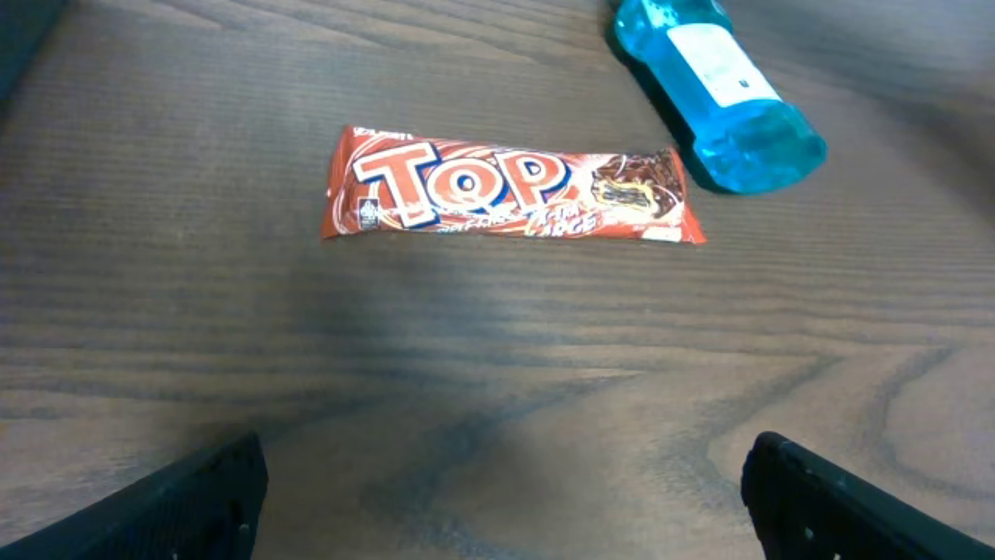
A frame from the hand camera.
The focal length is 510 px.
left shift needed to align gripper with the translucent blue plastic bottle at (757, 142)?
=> Nope
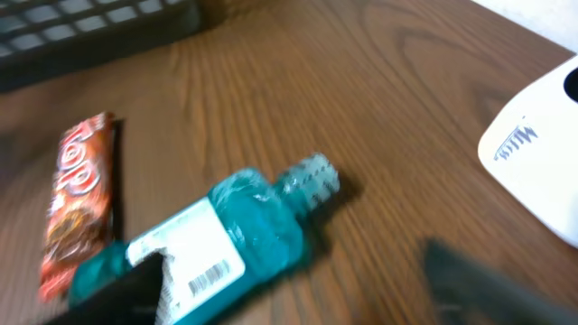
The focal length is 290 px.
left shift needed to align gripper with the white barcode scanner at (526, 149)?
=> Nope
